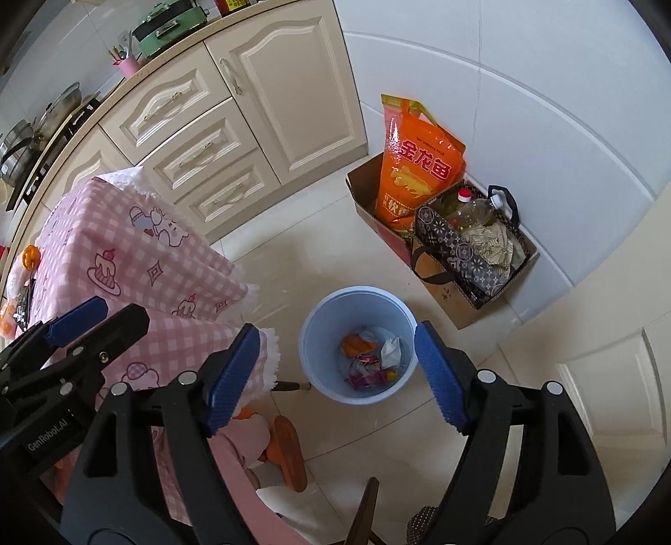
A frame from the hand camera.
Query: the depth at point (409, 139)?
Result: Around 63.1cm.
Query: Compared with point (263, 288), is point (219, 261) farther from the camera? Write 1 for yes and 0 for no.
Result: 0
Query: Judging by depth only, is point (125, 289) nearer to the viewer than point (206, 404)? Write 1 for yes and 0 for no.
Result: 0
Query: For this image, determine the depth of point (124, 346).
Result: Roughly 9.2cm.
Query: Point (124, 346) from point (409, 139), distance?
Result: Just about 71.8cm.
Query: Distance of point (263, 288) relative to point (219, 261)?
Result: Around 46.7cm, point to point.
